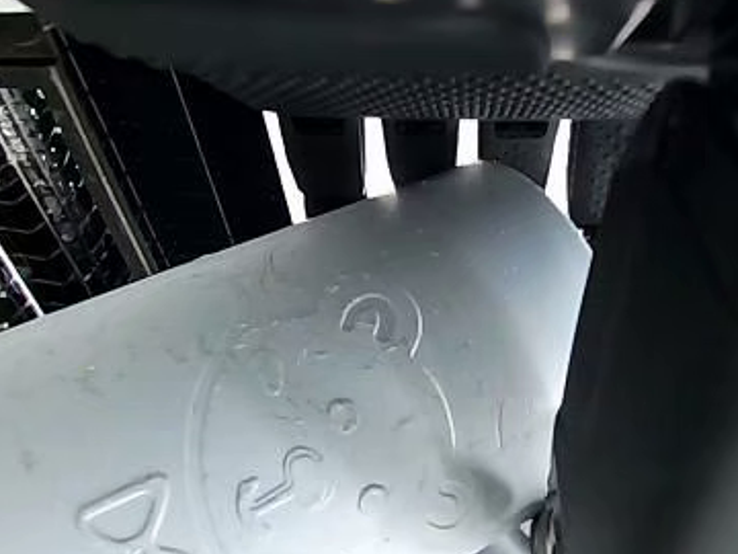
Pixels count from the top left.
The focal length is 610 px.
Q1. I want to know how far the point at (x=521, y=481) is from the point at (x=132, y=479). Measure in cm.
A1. 5.5 cm.

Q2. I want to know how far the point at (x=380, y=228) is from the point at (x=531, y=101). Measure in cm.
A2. 3.5 cm.

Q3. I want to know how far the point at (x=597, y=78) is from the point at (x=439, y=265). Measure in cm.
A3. 4.0 cm.

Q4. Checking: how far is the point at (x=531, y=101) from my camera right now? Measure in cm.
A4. 7.7 cm.

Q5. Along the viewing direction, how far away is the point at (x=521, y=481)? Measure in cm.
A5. 9.1 cm.

